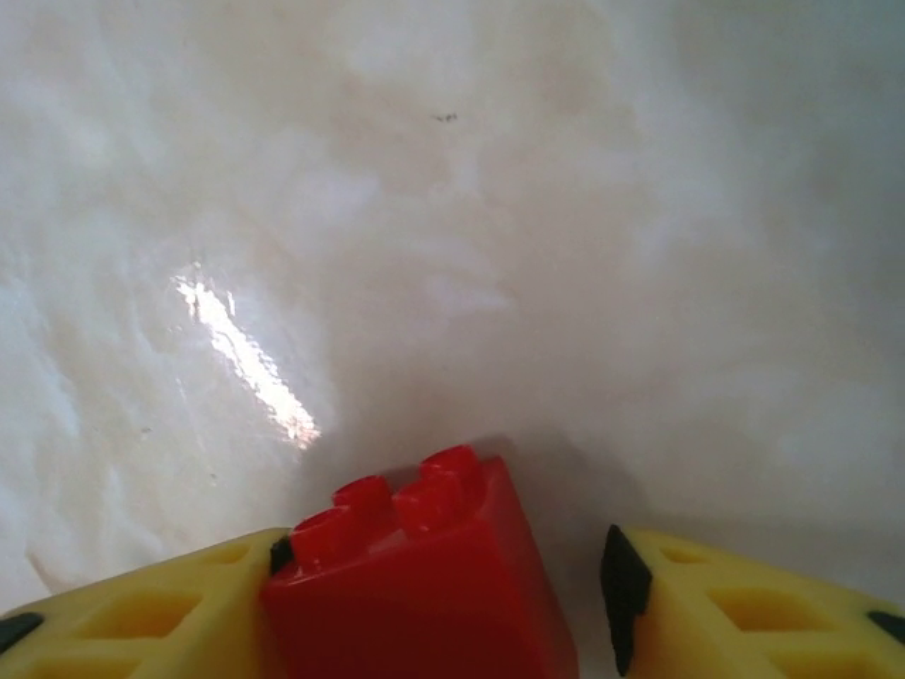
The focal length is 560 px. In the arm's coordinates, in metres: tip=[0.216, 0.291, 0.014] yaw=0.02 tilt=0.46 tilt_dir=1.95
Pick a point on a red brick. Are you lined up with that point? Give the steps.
Red brick: pixel (410, 587)
Going straight down, the gripper lands at: (456, 555)
Offset right in the image ~ -0.002 m
Offset up in the image ~ 0.006 m (measured parallel to the ground, though from here the point appears below the landing spot)
Image right, in the arm's axes = (cos(yaw), sin(yaw)) = (cos(0.02), sin(0.02)) = (1.000, 0.020)
Image up, in the arm's axes = (-sin(yaw), cos(yaw)) = (-0.020, 1.000)
Move = offset right * image right + offset up * image up = -0.002 * (1.000, 0.020) + 0.006 * (-0.020, 1.000) = (-0.002, 0.006) m
Goal = tip + move = (0.216, 0.291) + (-0.002, 0.006) = (0.214, 0.297) m
Length of the move = sqrt((-0.002)**2 + 0.006**2) = 0.006 m
Lined up (within 0.02 m)? 0.006 < 0.02, so yes
